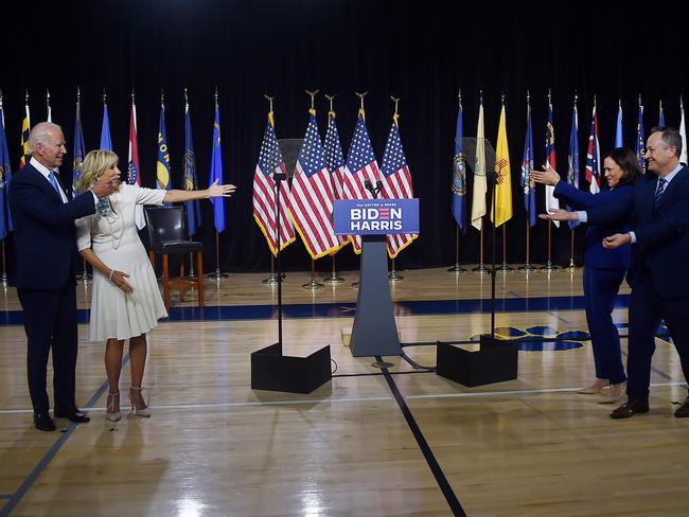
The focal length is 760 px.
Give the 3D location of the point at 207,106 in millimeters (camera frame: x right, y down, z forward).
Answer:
(-1808, -2003, 10062)

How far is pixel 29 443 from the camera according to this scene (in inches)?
153

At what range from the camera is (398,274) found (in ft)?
32.4

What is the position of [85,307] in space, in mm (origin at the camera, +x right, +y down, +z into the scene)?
(-2678, 509, 7895)

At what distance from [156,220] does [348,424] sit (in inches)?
185

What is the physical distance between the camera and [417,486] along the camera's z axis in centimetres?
330

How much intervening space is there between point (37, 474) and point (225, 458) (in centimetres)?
85

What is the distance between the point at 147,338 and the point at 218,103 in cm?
461

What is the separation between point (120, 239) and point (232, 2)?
22.3 feet

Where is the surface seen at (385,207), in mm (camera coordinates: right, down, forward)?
(278, -350, 5195)

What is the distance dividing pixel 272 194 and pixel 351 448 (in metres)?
5.75

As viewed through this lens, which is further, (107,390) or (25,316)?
(107,390)

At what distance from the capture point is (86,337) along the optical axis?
6379mm

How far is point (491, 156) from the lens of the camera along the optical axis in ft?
16.5

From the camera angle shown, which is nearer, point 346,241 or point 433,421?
point 433,421

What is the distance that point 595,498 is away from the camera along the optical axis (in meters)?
3.16

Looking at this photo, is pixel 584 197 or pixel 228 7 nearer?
pixel 584 197

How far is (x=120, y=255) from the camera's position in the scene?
3.97 metres

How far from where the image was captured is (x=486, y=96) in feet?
34.8

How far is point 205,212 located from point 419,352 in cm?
519

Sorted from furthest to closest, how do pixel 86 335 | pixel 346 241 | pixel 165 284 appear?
pixel 346 241 → pixel 165 284 → pixel 86 335

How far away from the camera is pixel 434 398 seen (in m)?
4.60

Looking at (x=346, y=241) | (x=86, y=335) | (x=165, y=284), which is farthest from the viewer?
(x=346, y=241)
